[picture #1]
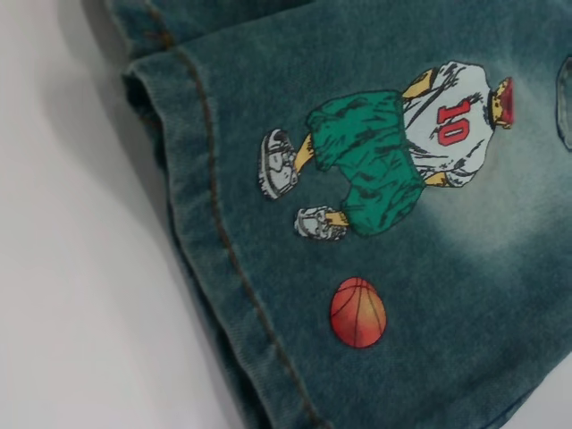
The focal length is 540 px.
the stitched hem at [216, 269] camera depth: 18.7 cm
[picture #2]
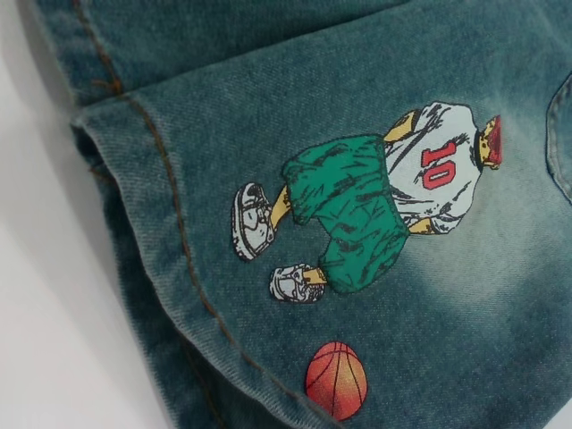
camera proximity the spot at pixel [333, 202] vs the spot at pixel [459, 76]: The spot at pixel [333, 202]
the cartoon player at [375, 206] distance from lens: 22.6 cm
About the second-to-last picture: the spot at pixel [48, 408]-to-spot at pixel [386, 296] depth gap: 7.2 cm
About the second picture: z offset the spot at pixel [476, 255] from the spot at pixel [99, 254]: 9.6 cm
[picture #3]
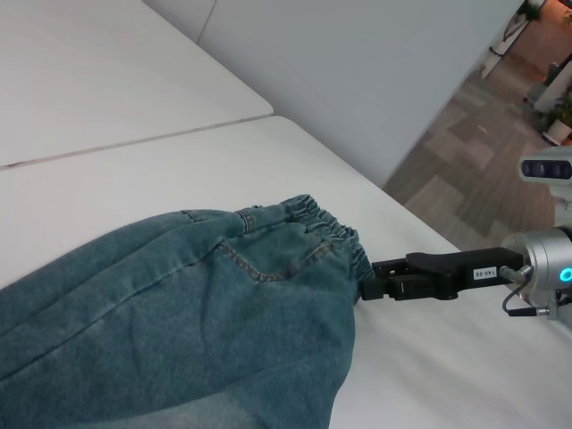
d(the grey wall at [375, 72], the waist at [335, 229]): 31.2 cm
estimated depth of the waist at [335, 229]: 55.6 cm
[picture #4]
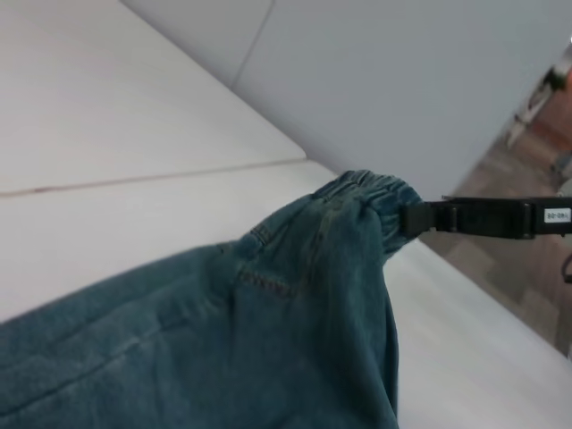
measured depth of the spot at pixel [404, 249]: 69.6 cm
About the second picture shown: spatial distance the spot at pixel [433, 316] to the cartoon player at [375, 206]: 5.4 cm
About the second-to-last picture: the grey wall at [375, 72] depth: 76.6 cm
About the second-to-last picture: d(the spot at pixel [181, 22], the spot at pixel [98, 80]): 32.5 cm
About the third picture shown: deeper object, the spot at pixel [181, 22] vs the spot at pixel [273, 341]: The spot at pixel [181, 22]
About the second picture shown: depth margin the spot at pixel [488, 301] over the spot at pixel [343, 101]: 4.5 cm
